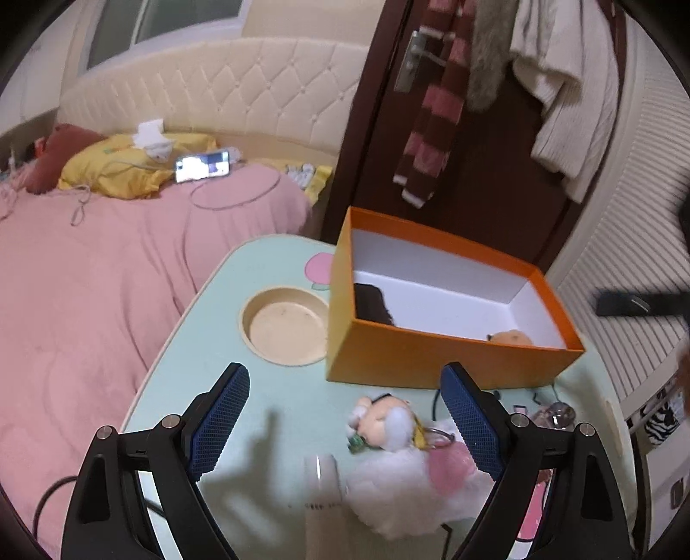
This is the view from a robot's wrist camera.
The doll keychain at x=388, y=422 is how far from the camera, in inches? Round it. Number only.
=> 5
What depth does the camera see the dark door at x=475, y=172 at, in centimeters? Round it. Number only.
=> 63
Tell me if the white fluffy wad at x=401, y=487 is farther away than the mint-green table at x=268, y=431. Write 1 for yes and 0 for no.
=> 0
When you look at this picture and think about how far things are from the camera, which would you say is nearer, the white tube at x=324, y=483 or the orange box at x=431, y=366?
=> white tube
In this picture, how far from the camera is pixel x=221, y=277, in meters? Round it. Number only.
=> 0.22
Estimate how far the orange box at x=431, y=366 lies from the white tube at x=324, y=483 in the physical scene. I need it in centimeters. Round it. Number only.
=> 10
